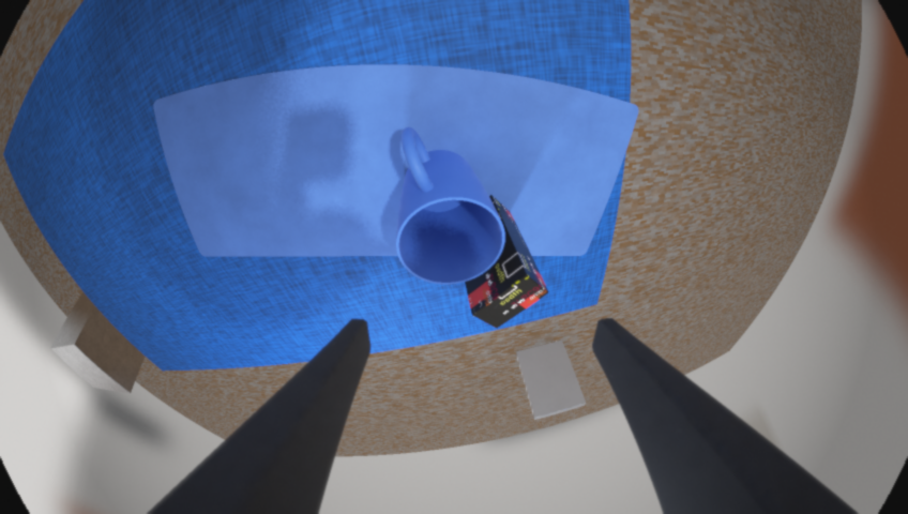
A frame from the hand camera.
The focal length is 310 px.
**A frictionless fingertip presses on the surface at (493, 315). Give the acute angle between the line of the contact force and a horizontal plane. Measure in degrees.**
90 deg

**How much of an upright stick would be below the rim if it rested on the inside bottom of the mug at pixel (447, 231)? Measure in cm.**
10.5 centimetres

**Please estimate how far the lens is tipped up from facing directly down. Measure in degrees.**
41 deg

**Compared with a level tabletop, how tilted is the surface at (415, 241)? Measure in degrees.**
88 deg

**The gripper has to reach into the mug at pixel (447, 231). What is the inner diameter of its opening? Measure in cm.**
8.1 centimetres

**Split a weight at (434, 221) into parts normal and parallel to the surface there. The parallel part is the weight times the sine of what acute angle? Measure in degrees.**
85 deg

